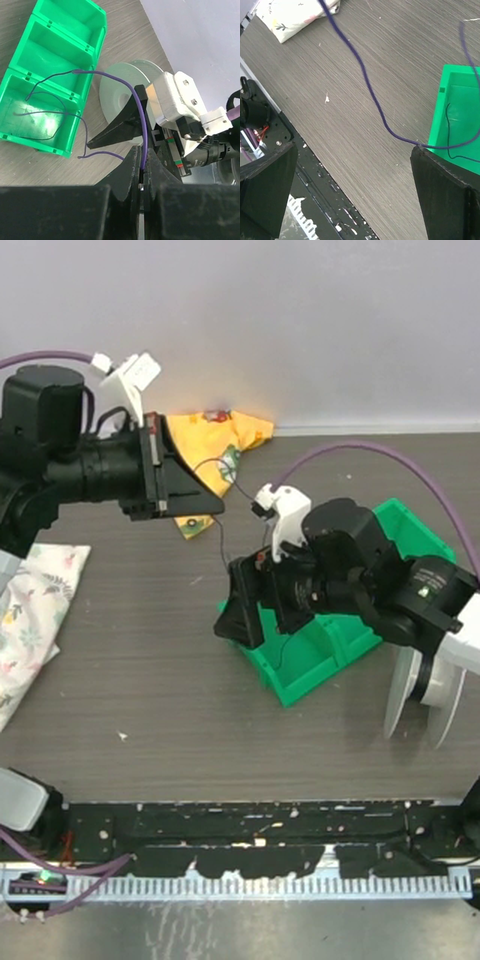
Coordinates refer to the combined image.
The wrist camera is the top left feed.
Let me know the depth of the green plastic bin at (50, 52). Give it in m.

0.530m.

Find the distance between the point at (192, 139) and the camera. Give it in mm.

164mm.

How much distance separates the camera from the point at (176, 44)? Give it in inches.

30.9in.

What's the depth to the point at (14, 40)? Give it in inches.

19.1in.

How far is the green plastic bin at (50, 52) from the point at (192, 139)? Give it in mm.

459mm.

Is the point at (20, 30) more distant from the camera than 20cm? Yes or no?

Yes.

